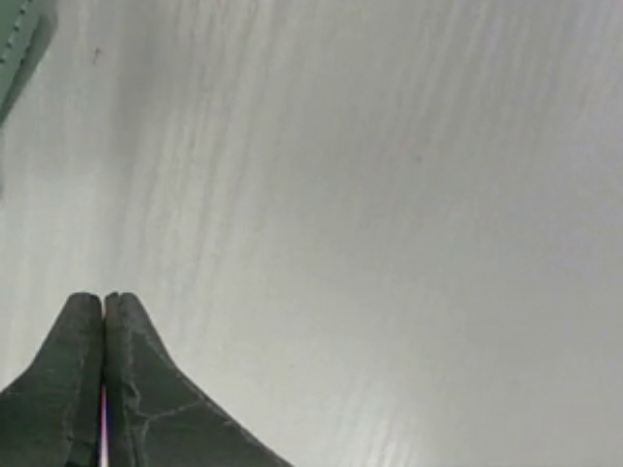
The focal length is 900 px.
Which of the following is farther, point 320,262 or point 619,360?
point 619,360

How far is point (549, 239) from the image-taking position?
20.5cm

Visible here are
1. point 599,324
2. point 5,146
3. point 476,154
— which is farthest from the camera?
point 599,324

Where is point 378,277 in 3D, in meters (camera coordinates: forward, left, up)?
(0.200, -0.013, -0.009)

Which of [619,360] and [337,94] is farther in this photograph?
[619,360]

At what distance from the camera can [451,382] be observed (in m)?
0.22

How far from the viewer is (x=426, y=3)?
0.17 meters

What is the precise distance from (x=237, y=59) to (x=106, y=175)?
0.03m

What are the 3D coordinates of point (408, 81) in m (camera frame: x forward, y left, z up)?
(0.178, -0.017, 0.029)

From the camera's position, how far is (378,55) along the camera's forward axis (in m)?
0.17

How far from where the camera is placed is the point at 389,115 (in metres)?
0.18

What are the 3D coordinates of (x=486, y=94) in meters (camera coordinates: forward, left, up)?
(0.184, -0.032, 0.027)

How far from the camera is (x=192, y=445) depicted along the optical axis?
84 mm

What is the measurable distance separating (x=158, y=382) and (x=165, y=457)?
0.02 meters

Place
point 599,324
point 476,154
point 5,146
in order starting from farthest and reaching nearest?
point 599,324
point 476,154
point 5,146

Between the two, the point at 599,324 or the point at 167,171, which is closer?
the point at 167,171

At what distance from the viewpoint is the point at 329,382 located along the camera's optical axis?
211 millimetres

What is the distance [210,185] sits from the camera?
17.9 cm

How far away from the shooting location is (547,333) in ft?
0.72

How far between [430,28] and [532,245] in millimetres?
57

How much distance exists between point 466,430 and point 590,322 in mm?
38

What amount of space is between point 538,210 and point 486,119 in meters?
0.03

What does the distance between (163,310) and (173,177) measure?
0.03m
